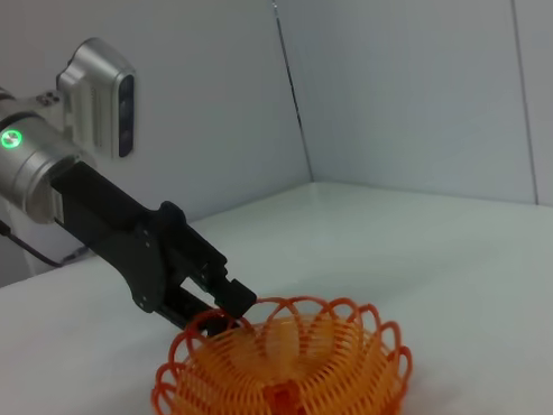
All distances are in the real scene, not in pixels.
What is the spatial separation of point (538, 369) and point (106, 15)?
662 millimetres

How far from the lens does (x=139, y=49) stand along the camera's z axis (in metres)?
0.851

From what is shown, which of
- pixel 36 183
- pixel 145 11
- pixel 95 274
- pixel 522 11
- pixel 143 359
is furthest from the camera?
pixel 145 11

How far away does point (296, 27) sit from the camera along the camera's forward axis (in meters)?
0.893

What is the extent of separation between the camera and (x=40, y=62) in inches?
31.56

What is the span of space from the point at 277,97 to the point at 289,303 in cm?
56.0

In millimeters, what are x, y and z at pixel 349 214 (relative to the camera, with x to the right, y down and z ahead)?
(82, 8, 758)

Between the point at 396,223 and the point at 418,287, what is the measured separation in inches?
7.23

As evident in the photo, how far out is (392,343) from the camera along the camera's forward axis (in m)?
0.424

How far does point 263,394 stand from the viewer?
15.07 inches

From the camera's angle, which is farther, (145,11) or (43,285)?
(145,11)

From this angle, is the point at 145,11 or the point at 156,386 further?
the point at 145,11

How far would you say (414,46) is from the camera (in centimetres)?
71.0

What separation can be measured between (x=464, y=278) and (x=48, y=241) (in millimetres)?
526

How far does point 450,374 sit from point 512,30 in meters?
0.351

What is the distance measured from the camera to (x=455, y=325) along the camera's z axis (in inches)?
16.91

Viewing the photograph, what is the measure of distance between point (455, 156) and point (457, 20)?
138 millimetres

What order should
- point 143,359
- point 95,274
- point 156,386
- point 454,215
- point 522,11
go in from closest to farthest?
point 156,386 < point 143,359 < point 522,11 < point 454,215 < point 95,274

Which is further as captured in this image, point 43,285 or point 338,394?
point 43,285

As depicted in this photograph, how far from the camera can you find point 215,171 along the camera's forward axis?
0.913 m

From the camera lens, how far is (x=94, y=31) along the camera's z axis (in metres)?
0.825

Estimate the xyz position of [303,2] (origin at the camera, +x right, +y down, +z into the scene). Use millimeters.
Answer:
(34, -256, 860)

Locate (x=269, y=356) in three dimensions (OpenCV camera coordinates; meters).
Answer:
(-0.004, 0.091, 0.411)
